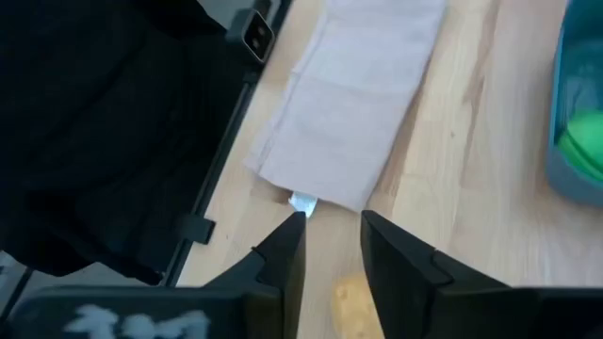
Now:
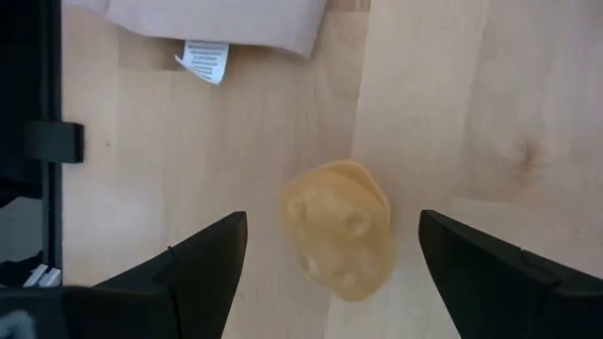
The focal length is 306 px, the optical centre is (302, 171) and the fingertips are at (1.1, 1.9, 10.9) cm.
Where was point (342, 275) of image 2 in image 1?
[362, 336]
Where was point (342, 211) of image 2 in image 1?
[367, 301]
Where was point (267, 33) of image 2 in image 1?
[340, 198]
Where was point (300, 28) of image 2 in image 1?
[357, 198]
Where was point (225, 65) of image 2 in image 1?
[313, 208]
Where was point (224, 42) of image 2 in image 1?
[315, 196]
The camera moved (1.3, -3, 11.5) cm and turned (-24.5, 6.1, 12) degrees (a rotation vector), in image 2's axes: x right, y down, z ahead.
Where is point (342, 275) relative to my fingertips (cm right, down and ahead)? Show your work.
Same point in image 1: (362, 336)
Lens distortion: small
Corrected for the turn = (362, 336) rotated by (24.5, -6.1, -12) degrees = (340, 181)
Parallax in y = 181 - 275 = -94 px
Pixels from centre = 181 - 171 = 10 px
Depth = (focal length * move down - pixels from centre * move ahead) / parallax = (306 * (-3) - 10 * 11.5) / (-94) = (-918 - 115) / (-94) = -1033 / (-94) = 11.0 cm
Right of the camera = (x - centre x) * depth / focal length = (342 - 302) * 11.0 / 306 = 1.4 cm
Down from the camera = (y - centre y) * depth / focal length = (275 - 171) * 11.0 / 306 = 3.7 cm
From the fingertips = (right, down, depth) - fingertips = (1.4, 3.7, 11.0) - (1.1, 1.9, 10.9) = (0.3, 1.8, 0.1) cm
Between the fingers? no
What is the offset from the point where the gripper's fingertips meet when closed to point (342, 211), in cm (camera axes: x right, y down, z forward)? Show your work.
Same point in image 1: (367, 301)
Lens distortion: small
Corrected for the turn = (367, 301) rotated by (24.5, -6.1, -12) degrees = (340, 152)
Parallax in y = 152 - 211 = -59 px
Pixels from centre = 152 - 171 = -19 px
Depth = (focal length * move down - pixels from centre * move ahead) / parallax = (306 * (-3) - (-19) * 11.5) / (-59) = (-918 - (-218.5)) / (-59) = -699.5 / (-59) = 11.9 cm
Right of the camera = (x - centre x) * depth / focal length = (342 - 302) * 11.9 / 306 = 1.6 cm
Down from the camera = (y - centre y) * depth / focal length = (211 - 171) * 11.9 / 306 = 1.6 cm
From the fingertips = (right, down, depth) - fingertips = (1.6, 1.6, 11.9) - (1.1, 1.9, 10.9) = (0.5, -0.3, 1.0) cm
Between the fingers? maybe
